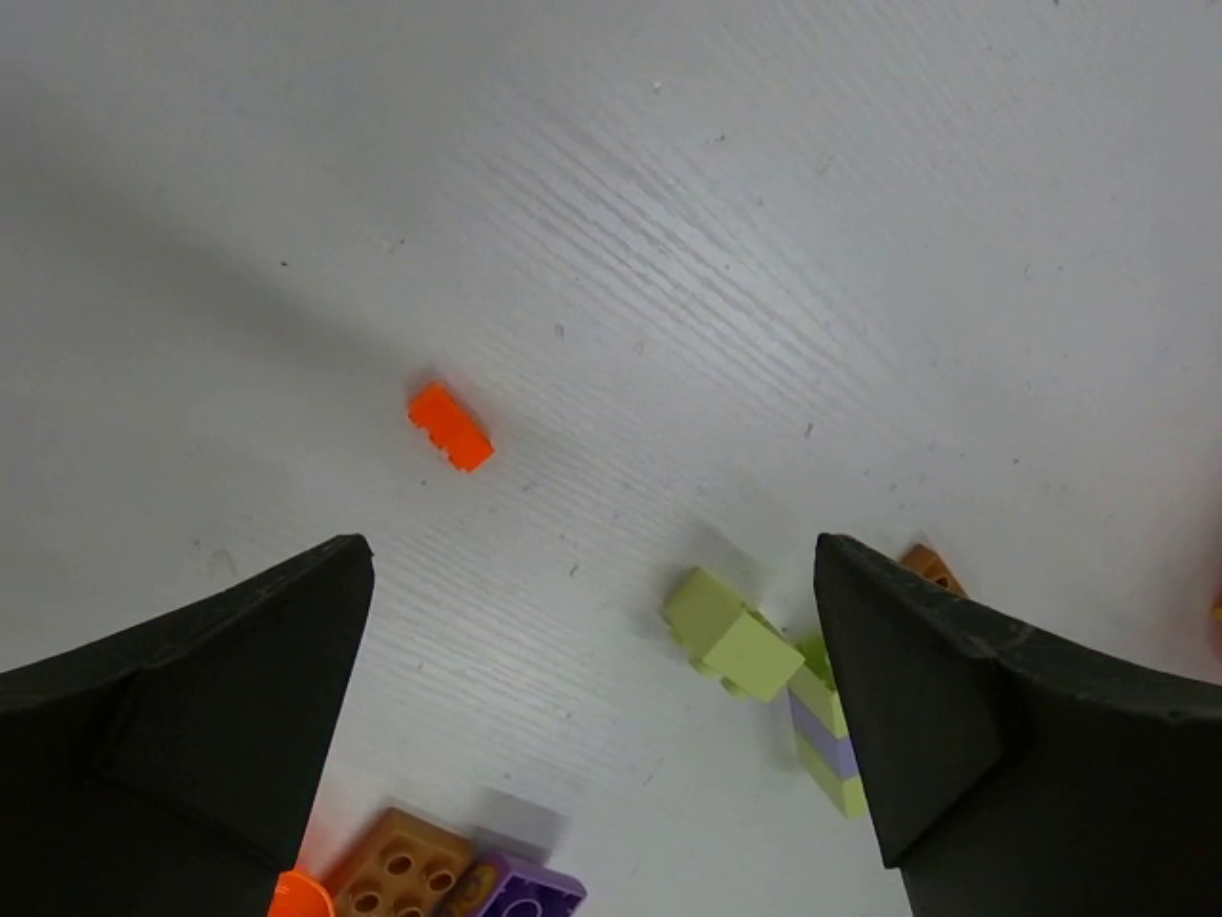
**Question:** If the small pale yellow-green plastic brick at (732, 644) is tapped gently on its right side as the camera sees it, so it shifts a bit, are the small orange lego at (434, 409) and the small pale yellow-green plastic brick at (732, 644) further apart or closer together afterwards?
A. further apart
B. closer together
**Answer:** B. closer together

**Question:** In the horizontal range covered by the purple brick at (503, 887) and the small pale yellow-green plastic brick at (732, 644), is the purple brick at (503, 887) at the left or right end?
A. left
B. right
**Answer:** A. left

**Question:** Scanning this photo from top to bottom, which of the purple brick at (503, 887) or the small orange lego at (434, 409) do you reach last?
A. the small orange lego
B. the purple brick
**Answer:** B. the purple brick

